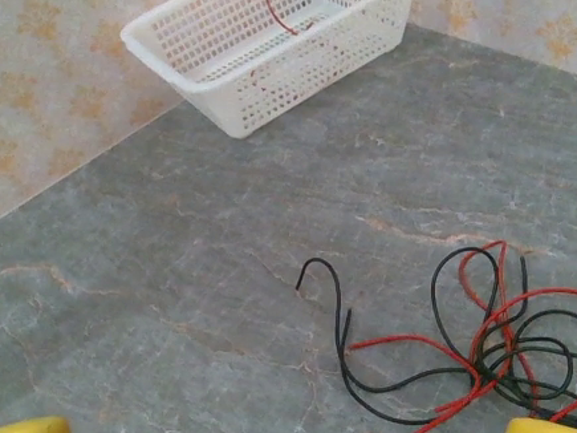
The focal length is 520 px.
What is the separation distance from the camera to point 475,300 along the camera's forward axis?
0.425 m

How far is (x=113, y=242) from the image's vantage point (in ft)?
1.892

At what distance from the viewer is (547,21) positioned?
59.5 cm

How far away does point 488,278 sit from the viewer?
0.439 m

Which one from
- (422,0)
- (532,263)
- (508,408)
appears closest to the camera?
(508,408)

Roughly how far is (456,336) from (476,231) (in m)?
0.112

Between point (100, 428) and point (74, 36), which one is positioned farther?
point (74, 36)

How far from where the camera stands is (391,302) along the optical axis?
1.458ft

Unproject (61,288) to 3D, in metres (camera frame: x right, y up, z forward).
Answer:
(-0.241, -0.077, 0.545)

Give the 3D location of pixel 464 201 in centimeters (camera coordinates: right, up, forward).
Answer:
(17.1, 1.4, 50.5)

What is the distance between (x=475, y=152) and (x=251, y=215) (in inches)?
9.66

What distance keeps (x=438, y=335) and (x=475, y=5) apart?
0.447m

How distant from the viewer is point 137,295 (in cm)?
51.5

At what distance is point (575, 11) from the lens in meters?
0.563

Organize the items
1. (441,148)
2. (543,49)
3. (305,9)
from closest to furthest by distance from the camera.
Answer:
1. (441,148)
2. (543,49)
3. (305,9)

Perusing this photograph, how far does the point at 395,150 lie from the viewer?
576 mm

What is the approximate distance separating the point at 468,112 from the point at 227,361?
385 mm

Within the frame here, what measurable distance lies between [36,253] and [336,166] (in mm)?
358

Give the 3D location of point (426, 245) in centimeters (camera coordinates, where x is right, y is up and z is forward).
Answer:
(12.7, -2.7, 47.8)

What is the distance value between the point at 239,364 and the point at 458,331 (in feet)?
0.600

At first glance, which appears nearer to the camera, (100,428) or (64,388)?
(100,428)

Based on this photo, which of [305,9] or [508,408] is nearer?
[508,408]

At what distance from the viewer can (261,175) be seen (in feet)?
1.961
